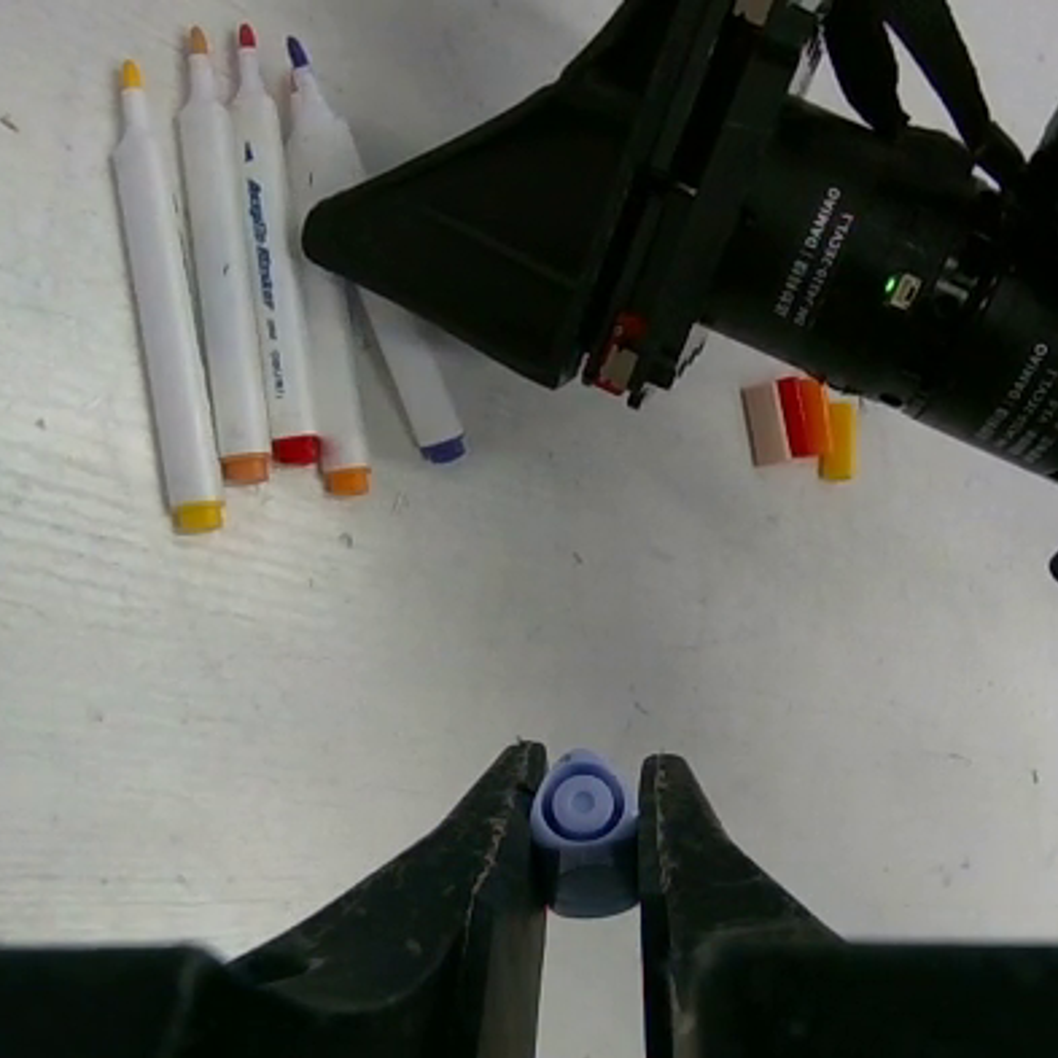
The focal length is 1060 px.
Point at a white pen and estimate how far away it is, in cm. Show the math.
Pixel: (146, 189)
Edges: (125, 63), (200, 531)
Apparent size = √((200 - 125)² + (531 - 63)²) = 474 px
True size ≈ 11.4 cm
Depth = focal length × true size / apparent size = 1060 × 11.4 / 474 = 25.5 cm
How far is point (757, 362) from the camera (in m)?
0.403
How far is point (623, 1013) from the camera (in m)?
0.364
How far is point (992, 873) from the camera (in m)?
0.517
